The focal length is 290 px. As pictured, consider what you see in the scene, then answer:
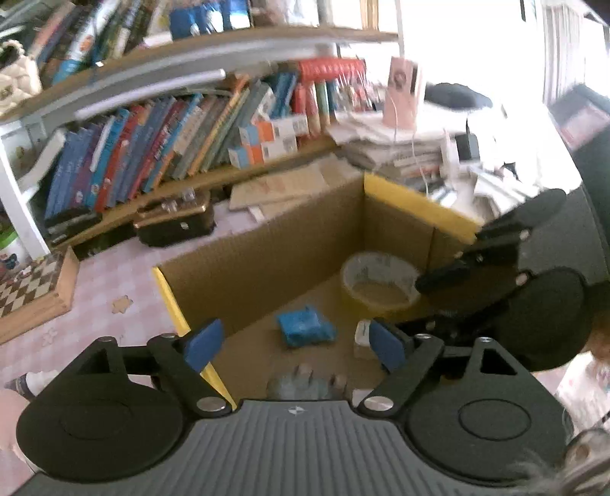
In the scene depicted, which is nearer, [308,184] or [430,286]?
[430,286]

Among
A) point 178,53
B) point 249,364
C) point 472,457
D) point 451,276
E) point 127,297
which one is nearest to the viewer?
point 472,457

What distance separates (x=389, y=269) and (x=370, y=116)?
450 mm

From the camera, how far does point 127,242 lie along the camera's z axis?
47.8cm

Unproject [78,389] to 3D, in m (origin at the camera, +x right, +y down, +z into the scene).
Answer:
(-0.058, 0.036, 0.053)

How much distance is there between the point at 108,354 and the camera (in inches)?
2.89

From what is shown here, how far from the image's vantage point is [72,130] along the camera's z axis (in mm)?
403

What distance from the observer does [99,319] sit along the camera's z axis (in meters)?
0.325

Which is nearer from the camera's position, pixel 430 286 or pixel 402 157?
pixel 430 286

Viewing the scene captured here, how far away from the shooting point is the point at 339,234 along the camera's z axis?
12.47 inches

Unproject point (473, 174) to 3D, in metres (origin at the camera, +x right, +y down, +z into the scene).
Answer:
(0.347, -0.152, 0.458)

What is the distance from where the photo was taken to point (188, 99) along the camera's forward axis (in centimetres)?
49.8

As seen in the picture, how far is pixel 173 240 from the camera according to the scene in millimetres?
443

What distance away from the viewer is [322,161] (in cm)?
62.8

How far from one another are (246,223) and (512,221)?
0.402 meters

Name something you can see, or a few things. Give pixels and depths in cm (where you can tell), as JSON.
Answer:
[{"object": "brown case", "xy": [175, 221], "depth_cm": 42.5}, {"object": "chessboard", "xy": [34, 282]}, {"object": "charger", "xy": [360, 332], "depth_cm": 25.3}, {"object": "grey toy car", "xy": [305, 384]}, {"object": "yellow cardboard box", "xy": [416, 198], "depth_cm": 25.8}]

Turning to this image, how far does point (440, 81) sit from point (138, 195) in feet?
4.250

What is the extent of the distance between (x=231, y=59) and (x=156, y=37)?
0.768 feet
